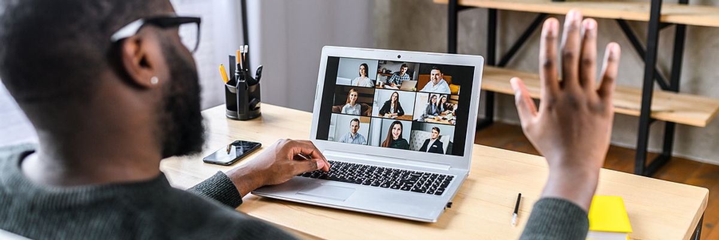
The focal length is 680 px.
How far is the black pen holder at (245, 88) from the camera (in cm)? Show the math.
Opposite edges: (235, 55), (235, 120)
Actual size across the line of sight ≈ 16.3 cm
Apparent size = 120 - 55 = 65 px
Distance = focal length × actual size / apparent size = 680 × 16.3 / 65 = 170.5 cm
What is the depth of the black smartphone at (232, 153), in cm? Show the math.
Opposite edges: (202, 160), (261, 144)
Actual size across the line of sight ≈ 13.2 cm
Apparent size = √((261 - 202)² + (160 - 144)²) = 61 px
Distance = focal length × actual size / apparent size = 680 × 13.2 / 61 = 147.1 cm
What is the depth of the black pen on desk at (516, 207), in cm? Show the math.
Opposite edges: (519, 192), (513, 225)
Actual size across the line of sight ≈ 5.8 cm
Apparent size = √((519 - 513)² + (225 - 192)²) = 34 px
Distance = focal length × actual size / apparent size = 680 × 5.8 / 34 = 116.0 cm
